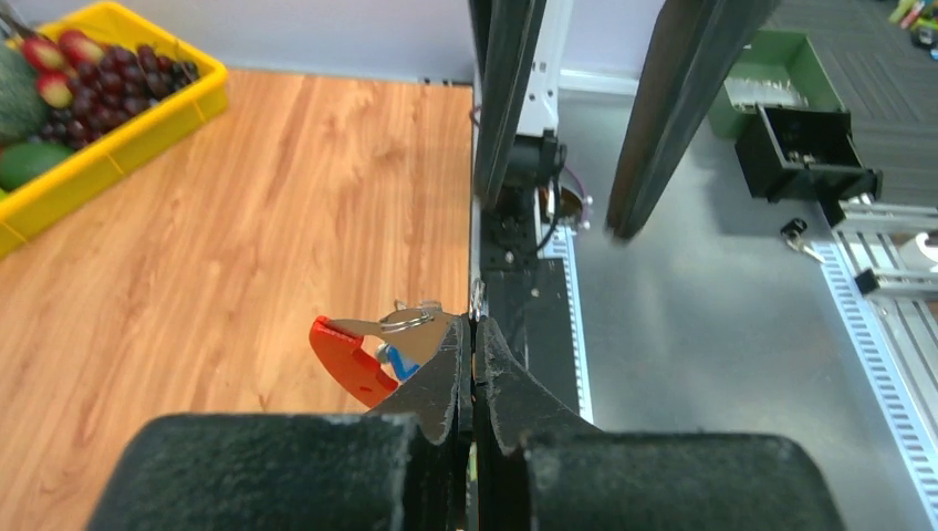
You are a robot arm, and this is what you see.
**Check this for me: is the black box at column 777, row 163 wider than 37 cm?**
no

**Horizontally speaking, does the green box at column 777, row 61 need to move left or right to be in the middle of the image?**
left

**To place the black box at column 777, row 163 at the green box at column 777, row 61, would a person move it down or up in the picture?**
up

